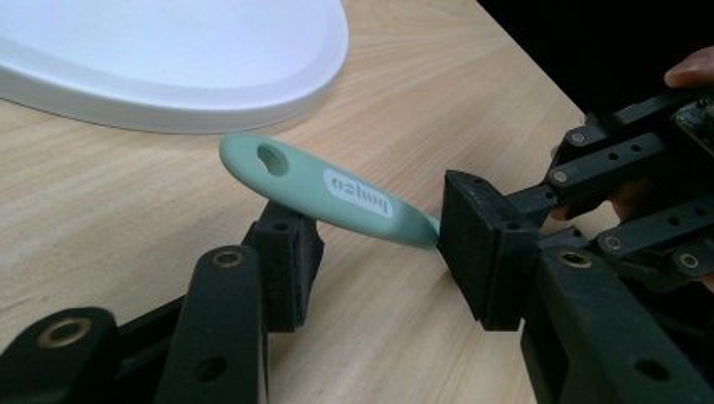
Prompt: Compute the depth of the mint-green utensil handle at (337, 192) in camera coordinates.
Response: 0.083 meters

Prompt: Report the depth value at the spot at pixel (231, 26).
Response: 0.159 meters

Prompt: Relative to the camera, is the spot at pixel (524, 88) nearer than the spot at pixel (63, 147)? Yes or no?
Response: No

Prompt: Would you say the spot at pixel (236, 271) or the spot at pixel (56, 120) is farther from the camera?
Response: The spot at pixel (56, 120)

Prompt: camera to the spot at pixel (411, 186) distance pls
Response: 0.184 meters

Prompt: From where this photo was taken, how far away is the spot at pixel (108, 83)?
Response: 0.112 meters

